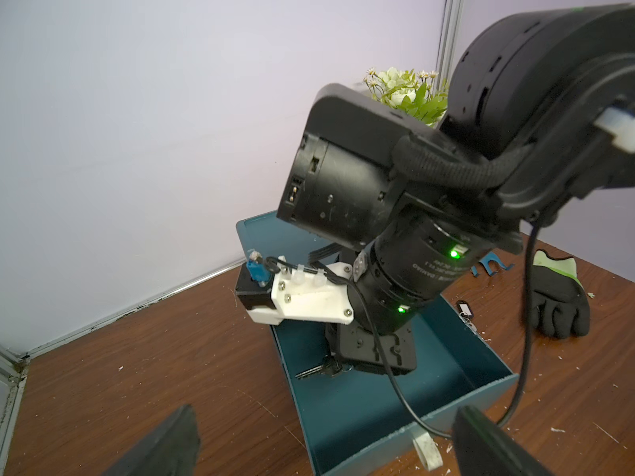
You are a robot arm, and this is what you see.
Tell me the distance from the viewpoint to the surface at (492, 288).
54.5cm

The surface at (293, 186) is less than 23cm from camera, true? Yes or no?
yes

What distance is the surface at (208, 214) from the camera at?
63.5cm

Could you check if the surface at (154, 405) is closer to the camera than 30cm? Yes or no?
no

